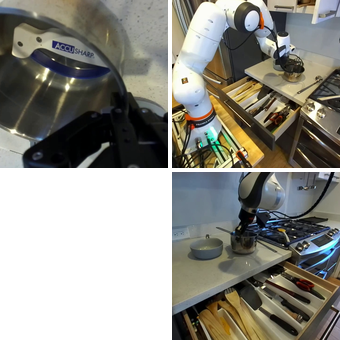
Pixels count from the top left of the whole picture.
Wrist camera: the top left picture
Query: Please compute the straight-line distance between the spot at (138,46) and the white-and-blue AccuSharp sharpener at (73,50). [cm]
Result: 9.1 cm
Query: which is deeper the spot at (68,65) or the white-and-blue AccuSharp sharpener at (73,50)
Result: The spot at (68,65)
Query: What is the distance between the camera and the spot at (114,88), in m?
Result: 0.210 m
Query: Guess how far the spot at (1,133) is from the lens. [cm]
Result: 45.7 cm
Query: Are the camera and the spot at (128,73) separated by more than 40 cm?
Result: No
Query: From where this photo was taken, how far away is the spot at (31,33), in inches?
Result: 7.8 in
